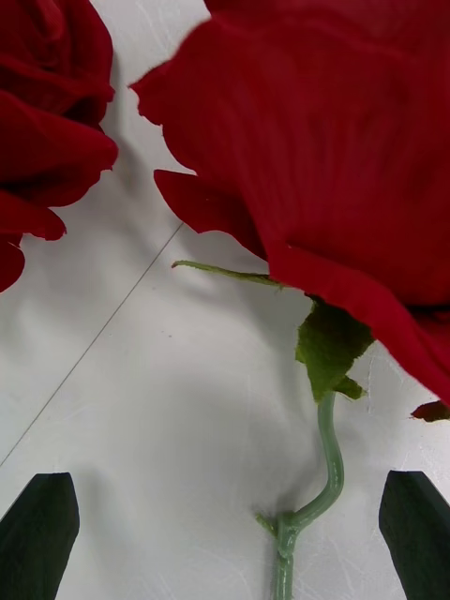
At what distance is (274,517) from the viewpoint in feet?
0.38

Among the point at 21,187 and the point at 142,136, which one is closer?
the point at 21,187

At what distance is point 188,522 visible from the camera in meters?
0.12

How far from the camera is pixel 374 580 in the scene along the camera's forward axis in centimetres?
11.5

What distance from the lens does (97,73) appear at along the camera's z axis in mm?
91

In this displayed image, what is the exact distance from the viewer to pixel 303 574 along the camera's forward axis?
0.383 feet

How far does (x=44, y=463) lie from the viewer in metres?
0.12

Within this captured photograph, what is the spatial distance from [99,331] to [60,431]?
0.121 ft

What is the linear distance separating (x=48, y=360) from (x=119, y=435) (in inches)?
1.28

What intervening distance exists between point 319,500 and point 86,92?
12.2cm

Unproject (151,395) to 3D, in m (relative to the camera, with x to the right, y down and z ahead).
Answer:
(-0.021, 0.029, 0.113)

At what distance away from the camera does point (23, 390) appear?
11.7 centimetres

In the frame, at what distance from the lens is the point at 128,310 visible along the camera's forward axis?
11.0 cm

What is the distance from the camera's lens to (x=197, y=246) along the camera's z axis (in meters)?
0.10

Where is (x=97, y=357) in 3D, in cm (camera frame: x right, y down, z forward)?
(-3.7, 1.7, 11.3)

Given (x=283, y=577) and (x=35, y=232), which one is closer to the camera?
(x=35, y=232)

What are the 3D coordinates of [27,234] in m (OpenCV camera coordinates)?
(-0.057, -0.020, 0.109)

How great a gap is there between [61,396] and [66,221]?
5.4 centimetres

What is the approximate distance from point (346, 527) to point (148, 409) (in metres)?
0.07

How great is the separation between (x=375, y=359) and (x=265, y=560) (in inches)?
2.92

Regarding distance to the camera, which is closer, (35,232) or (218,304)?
(35,232)
